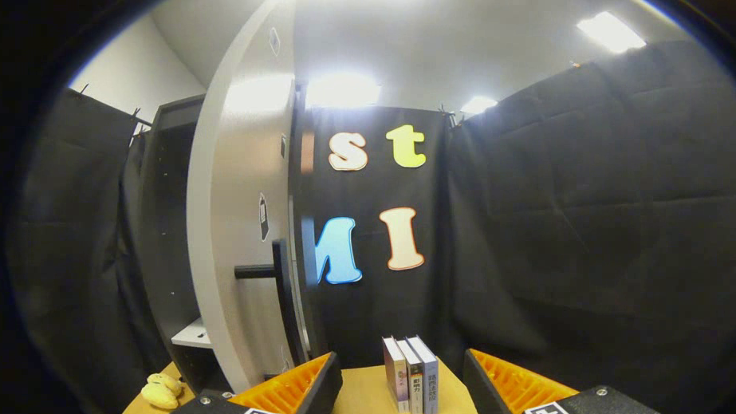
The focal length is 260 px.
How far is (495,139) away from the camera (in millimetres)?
912

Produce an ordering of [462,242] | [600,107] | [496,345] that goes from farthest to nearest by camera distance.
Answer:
1. [462,242]
2. [496,345]
3. [600,107]

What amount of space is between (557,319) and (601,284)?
7.88 inches

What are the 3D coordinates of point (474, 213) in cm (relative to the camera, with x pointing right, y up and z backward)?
(43.6, -2.2, -102.2)

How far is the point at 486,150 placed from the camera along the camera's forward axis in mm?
968

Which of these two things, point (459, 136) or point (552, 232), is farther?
point (459, 136)

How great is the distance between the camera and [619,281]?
401 mm

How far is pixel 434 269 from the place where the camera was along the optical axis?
1100mm

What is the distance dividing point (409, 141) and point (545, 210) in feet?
2.609

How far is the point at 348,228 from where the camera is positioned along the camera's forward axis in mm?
1181

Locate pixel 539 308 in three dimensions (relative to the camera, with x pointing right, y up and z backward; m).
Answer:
(0.537, -0.353, -0.636)

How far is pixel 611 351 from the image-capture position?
354mm

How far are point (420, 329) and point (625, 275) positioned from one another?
0.889m

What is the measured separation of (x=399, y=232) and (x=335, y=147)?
580mm

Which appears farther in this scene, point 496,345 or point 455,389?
point 496,345

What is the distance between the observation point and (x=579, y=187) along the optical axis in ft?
1.829

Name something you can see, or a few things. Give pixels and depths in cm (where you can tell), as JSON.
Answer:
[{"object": "grey cabinet door", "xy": [238, 210]}, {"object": "small yellow soft toy", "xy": [161, 391]}, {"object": "dark cabinet", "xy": [163, 250]}, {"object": "white shelf", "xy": [193, 335], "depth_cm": 45.3}]

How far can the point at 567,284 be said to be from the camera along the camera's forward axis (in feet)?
1.836
